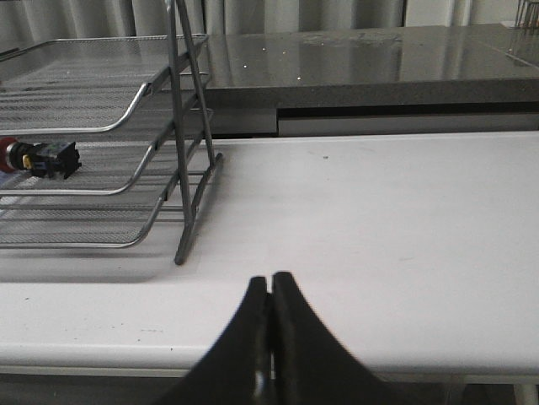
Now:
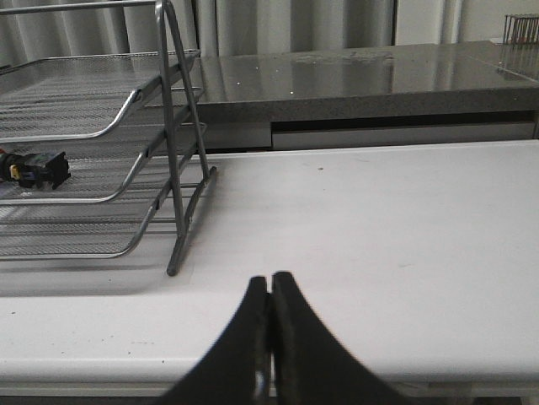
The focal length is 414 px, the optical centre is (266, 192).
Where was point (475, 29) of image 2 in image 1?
[487, 9]
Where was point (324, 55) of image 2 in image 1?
[332, 35]
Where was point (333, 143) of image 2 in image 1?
[338, 130]
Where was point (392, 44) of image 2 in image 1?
[401, 25]
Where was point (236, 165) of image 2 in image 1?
[242, 152]
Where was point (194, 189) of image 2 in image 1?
[201, 177]
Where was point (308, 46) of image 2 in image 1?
[316, 25]
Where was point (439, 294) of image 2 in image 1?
[437, 290]
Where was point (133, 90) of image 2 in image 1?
[143, 83]
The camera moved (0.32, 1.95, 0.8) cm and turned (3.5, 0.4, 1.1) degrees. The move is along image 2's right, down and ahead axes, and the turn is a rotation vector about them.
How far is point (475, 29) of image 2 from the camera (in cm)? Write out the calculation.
In image 1: (487, 9)
Lens distortion: small
Without the rotation = (487, 9) rotated by (-3.5, -0.4, -1.1) degrees = (475, 35)
Disparity in y = 35 - 29 = 6 px, too small to triangulate
Depth by eye ≈ 117.6 cm
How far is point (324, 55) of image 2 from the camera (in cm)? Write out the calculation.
In image 1: (332, 35)
Lens distortion: small
Without the rotation = (332, 35) rotated by (-3.5, -0.4, -1.1) degrees = (325, 62)
Disparity in y = 62 - 55 = 7 px, too small to triangulate
Depth by eye ≈ 114.4 cm
